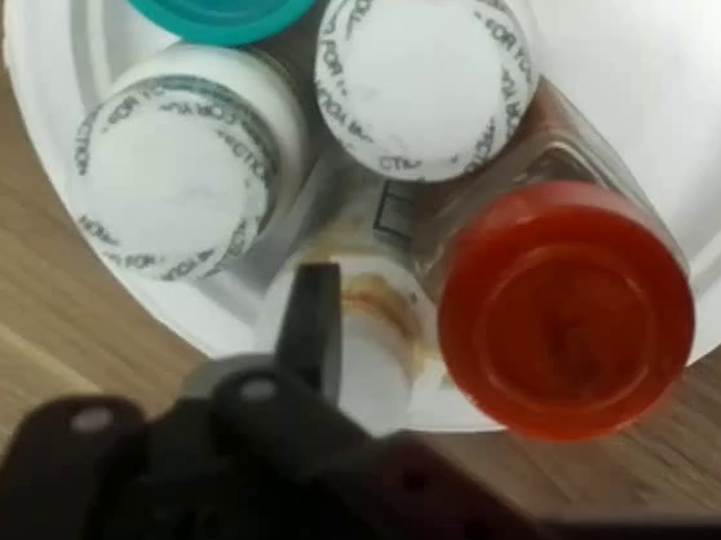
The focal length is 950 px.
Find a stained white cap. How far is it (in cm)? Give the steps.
Location: (429, 70)
Edge pixels: (317, 60), (536, 60)
Span in the image = 536 - 317 = 219 px
Real span ≈ 4.0 cm
Depth = focal length * real span / span in the image = 950 * 4.0 / 219 = 17.4 cm
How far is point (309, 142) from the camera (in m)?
0.21
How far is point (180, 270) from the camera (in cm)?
18.6
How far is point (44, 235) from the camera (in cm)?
27.7
